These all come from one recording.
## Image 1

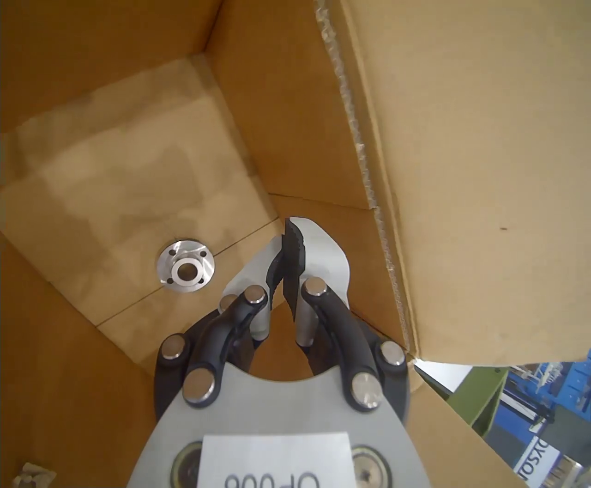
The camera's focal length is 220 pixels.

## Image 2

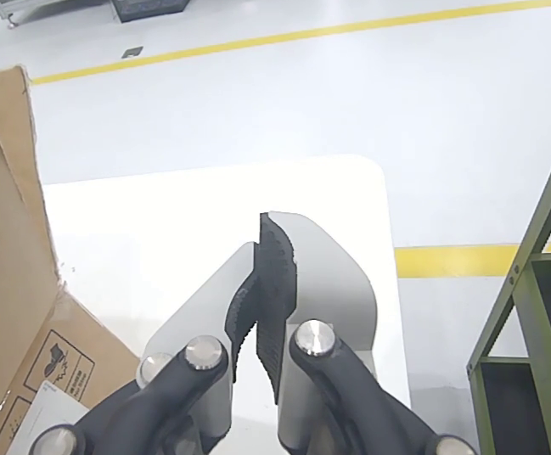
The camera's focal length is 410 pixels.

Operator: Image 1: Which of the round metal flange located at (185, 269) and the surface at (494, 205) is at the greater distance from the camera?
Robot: round metal flange located at (185, 269)
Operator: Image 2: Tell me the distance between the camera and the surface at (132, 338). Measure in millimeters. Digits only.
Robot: 389
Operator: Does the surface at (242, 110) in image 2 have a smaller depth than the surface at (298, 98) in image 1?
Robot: No
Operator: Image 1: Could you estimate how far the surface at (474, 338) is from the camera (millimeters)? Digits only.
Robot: 150
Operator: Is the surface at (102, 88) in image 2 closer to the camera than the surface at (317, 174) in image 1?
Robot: No
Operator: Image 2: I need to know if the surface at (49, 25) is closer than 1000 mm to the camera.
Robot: No
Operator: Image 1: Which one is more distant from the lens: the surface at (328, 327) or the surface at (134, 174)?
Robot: surface at (134, 174)
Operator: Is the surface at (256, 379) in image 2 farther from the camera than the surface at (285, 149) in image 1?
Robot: Yes
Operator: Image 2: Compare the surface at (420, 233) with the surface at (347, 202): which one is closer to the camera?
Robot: surface at (347, 202)
